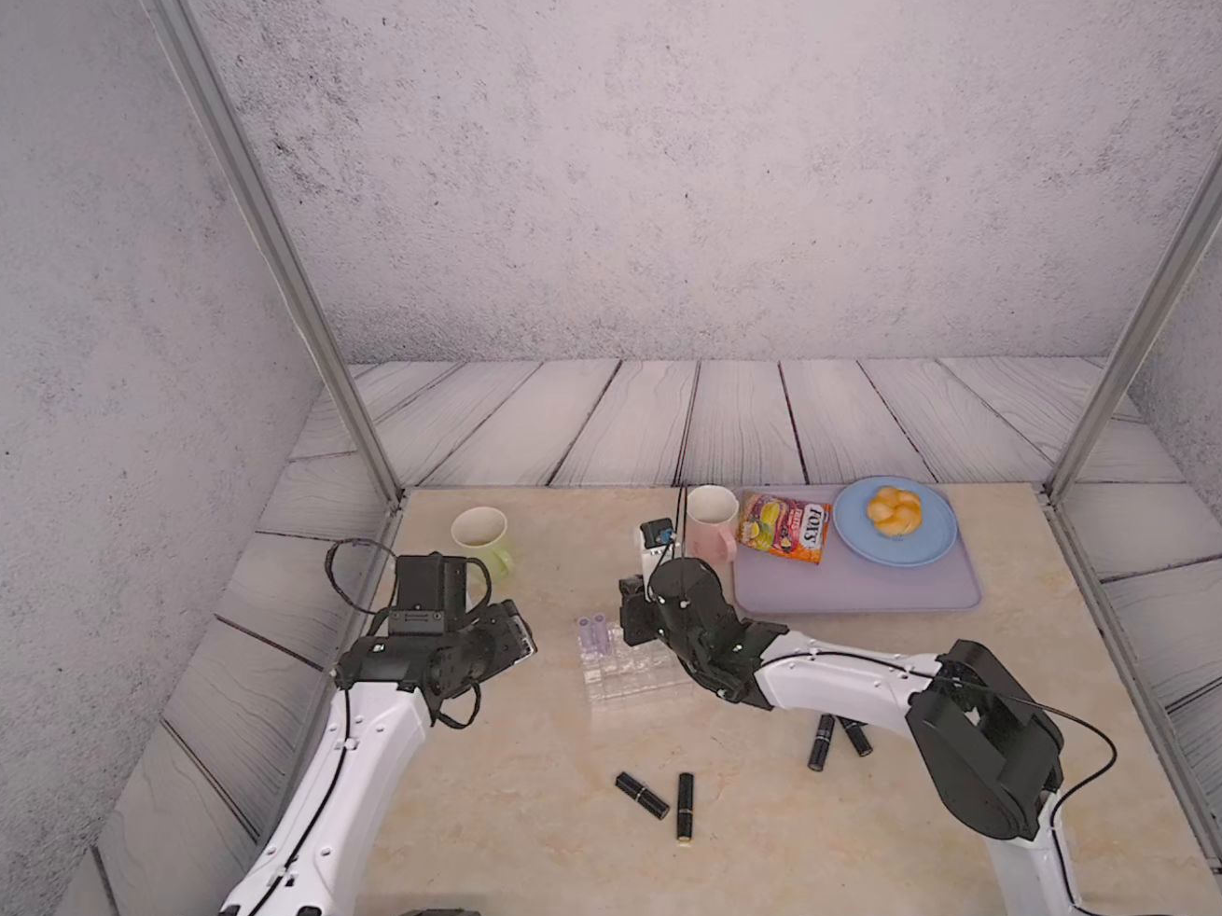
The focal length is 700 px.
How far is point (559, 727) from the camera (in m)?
0.95
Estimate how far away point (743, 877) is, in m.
0.83
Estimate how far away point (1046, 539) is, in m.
1.17
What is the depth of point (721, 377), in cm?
110.0
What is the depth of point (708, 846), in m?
0.85
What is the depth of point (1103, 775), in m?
0.51
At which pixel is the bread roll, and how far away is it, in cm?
(895, 512), 115.1 cm
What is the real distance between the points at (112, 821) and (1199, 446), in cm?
131.3
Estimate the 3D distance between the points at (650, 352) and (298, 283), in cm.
48.8
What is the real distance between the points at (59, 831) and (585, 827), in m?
0.50
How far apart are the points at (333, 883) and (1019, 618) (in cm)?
95.9
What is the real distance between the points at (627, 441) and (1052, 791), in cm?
83.4
